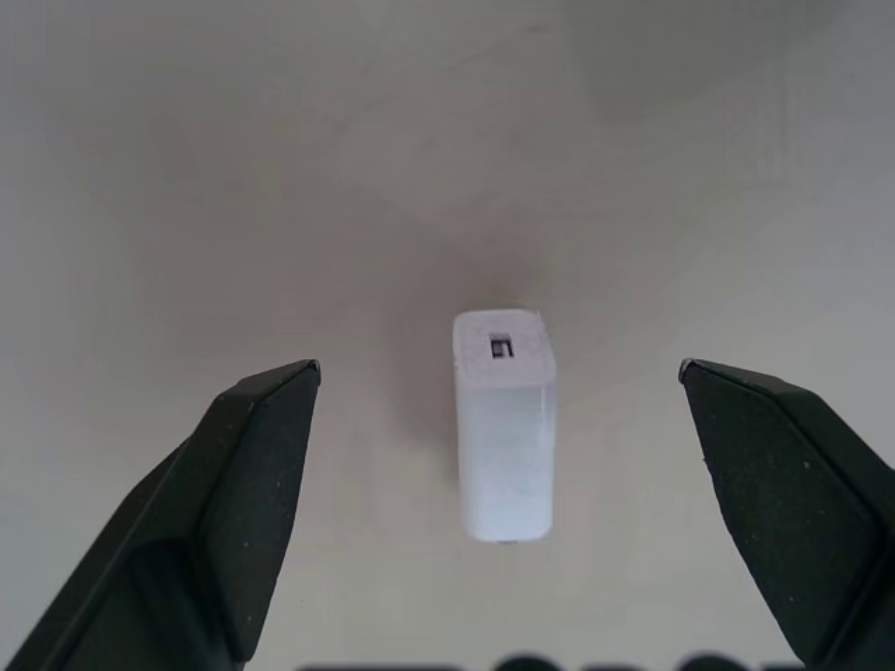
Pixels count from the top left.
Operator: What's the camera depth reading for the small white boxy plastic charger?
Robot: around 4.6 in
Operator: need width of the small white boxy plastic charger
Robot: around 0.8 in
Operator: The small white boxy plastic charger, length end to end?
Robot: around 2.2 in
